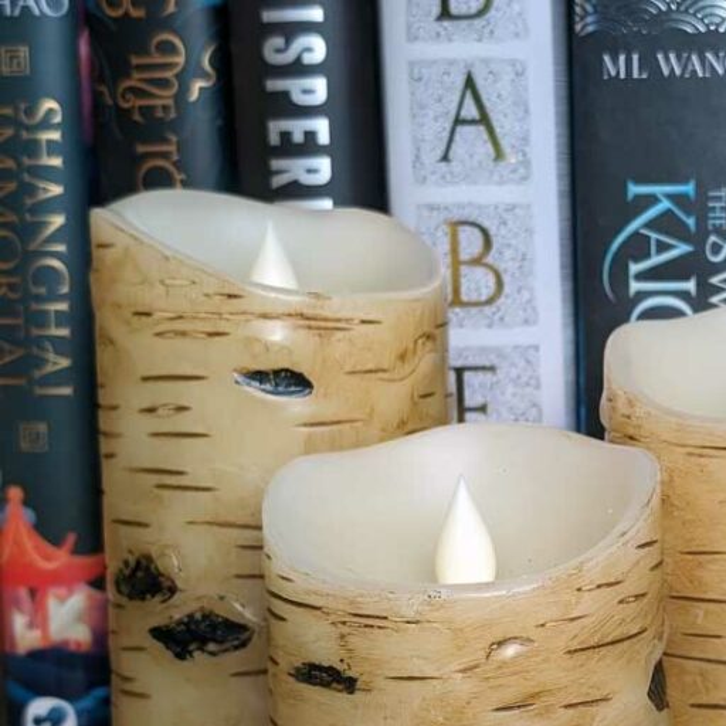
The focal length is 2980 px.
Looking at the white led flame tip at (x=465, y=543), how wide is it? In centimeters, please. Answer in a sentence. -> Side to side, the width of the white led flame tip at (x=465, y=543) is about 1.2 centimeters.
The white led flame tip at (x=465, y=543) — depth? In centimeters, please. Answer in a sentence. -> The white led flame tip at (x=465, y=543) has a depth from the camera of 62.2 centimeters.
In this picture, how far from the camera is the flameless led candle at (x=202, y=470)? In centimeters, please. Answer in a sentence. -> The distance from the camera to the flameless led candle at (x=202, y=470) is 65.2 centimeters.
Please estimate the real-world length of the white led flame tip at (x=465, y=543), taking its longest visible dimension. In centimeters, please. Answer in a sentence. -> Measured along its longest side, the white led flame tip at (x=465, y=543) is about 2.3 centimeters.
